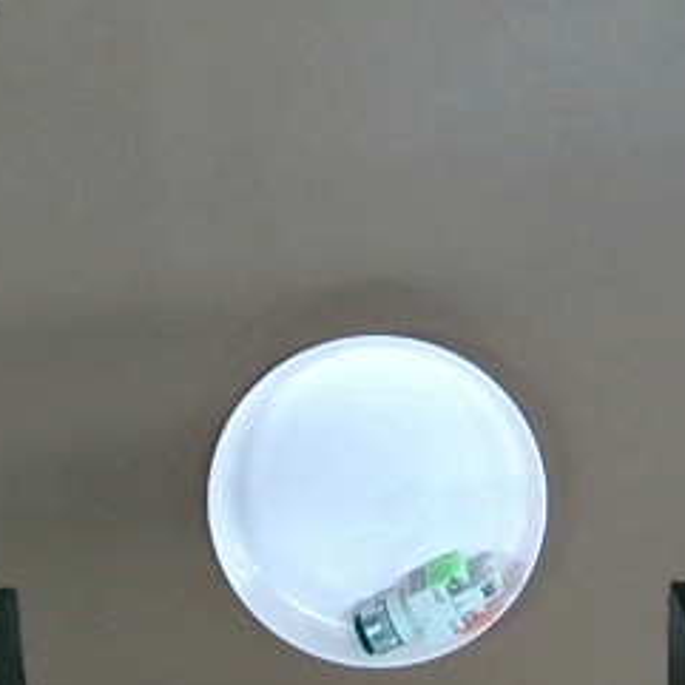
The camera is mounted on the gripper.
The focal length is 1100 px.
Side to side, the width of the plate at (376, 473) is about 18.4 centimeters.
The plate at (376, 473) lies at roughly 61.1 centimeters from the camera.
